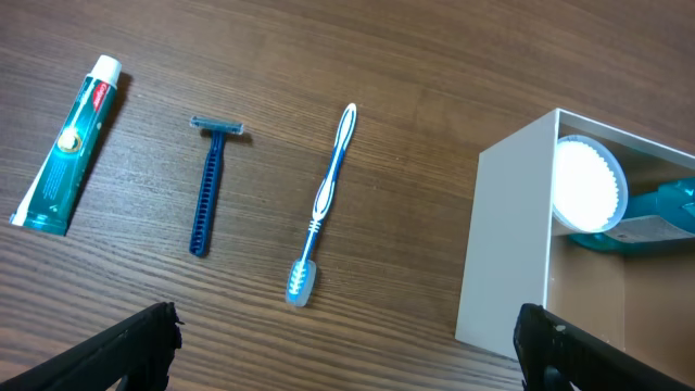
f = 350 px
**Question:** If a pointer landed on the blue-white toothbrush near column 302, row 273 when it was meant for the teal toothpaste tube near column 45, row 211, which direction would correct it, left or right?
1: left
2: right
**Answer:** 1: left

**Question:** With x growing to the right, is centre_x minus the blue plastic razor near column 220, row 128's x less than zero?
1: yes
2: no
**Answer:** 2: no

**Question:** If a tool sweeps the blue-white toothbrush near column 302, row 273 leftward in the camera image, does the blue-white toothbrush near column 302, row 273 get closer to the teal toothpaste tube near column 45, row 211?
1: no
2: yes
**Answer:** 2: yes

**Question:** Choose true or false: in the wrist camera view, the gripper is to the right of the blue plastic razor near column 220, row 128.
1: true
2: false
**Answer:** 1: true

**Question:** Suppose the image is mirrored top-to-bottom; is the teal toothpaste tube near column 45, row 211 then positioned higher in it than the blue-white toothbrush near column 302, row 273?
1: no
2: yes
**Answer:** 1: no

